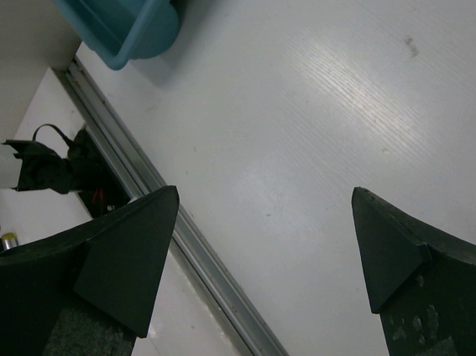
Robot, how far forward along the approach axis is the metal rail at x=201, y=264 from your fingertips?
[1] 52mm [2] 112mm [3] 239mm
2

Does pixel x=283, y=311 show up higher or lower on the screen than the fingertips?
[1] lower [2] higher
1

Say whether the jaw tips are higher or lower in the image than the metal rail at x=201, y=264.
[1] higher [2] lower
1

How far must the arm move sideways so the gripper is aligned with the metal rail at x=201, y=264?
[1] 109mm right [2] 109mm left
2

